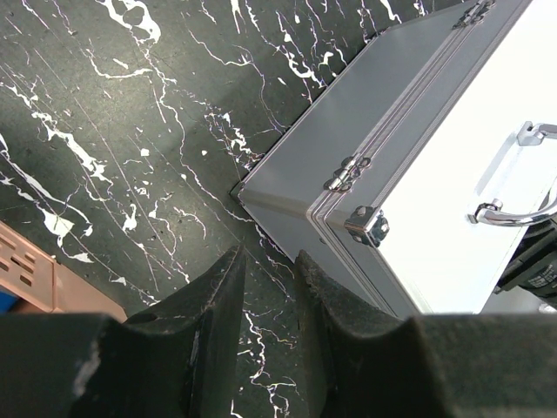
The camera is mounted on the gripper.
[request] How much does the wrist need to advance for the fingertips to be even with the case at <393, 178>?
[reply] 0.059 meters
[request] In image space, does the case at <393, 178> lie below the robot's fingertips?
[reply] no
